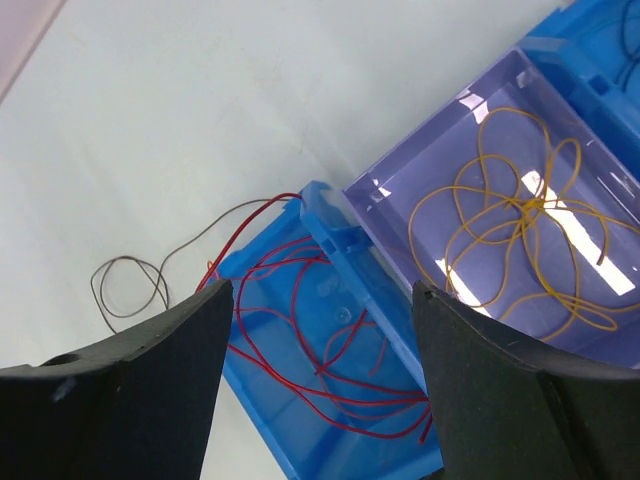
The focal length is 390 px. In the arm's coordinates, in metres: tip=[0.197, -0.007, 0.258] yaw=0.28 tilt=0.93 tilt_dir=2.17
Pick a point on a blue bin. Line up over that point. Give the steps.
Blue bin: pixel (312, 449)
Where the gripper would land: (425, 253)
Error right in the picture ≈ -0.085 m
Error up in the picture ≈ -0.168 m
Picture right, in the arm's axes = (cos(yaw), sin(yaw)) = (cos(0.28), sin(0.28)) = (0.961, 0.276)
Picture up, in the arm's axes = (-sin(yaw), cos(yaw)) = (-0.276, 0.961)
Move = error right × picture right + error up × picture up = -0.085 × (0.961, 0.276) + (-0.168) × (-0.276, 0.961) = (-0.035, -0.185) m
New position = tip + move = (0.197, -0.007) + (-0.035, -0.185) = (0.162, -0.192) m
Distance to move = √((-0.035)² + (-0.185)²) = 0.188 m
Lined up before moving (within 0.02 m)? 0.188 ≥ 0.02, so no
